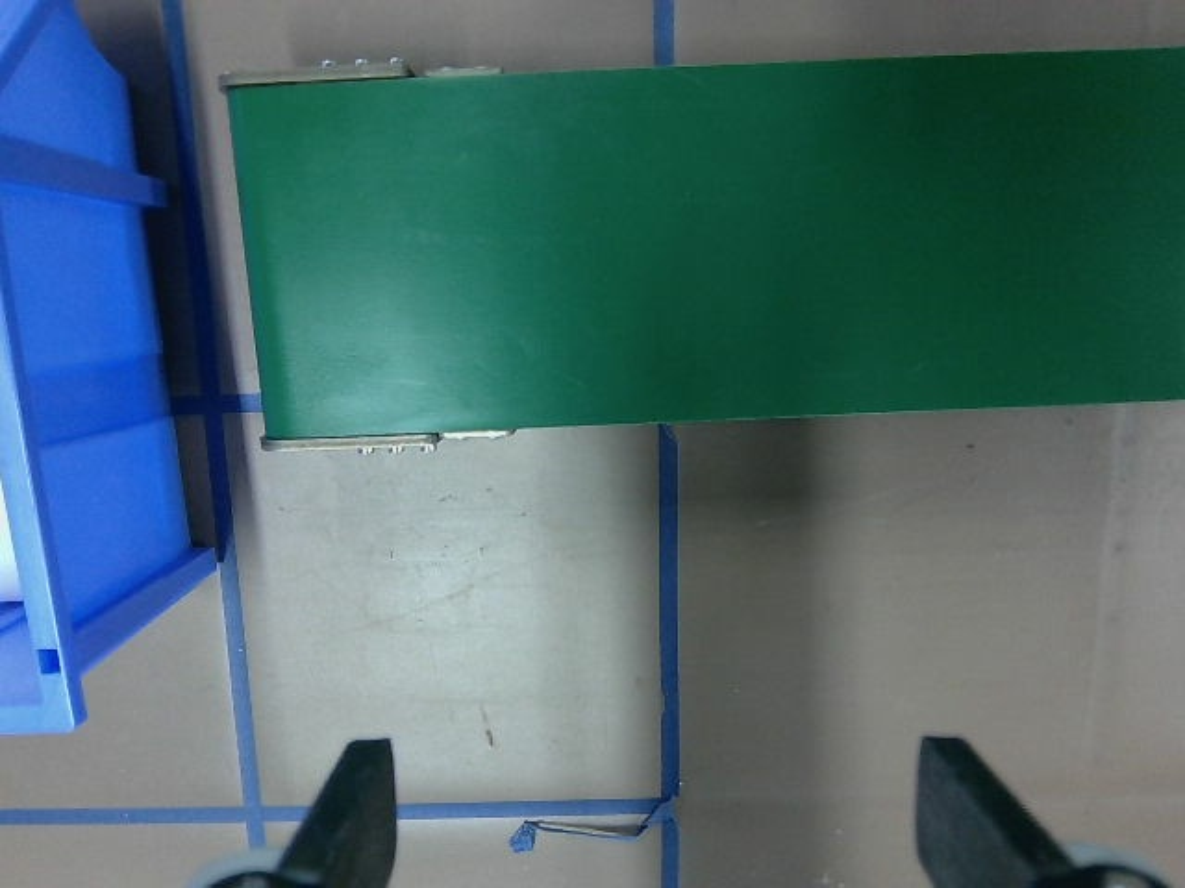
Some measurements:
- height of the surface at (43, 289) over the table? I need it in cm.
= 10.0
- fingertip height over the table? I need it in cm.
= 30.1
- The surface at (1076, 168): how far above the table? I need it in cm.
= 6.8
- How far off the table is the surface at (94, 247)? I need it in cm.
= 5.9
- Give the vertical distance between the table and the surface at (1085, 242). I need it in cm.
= 6.9
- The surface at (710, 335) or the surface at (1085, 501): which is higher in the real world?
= surface at (710, 335)
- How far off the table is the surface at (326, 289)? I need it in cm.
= 6.8
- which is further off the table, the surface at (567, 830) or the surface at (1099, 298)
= surface at (1099, 298)
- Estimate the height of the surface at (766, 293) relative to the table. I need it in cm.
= 6.9
